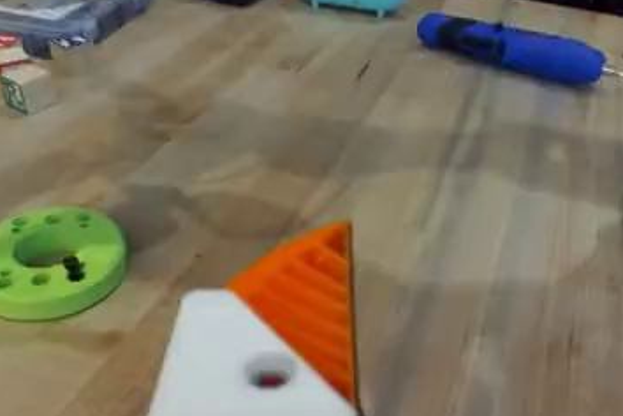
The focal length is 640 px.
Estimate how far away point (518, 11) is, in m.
0.862
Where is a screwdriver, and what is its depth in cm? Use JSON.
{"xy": [558, 59], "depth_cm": 66.9}
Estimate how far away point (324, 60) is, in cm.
68.5
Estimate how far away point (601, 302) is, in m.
0.419
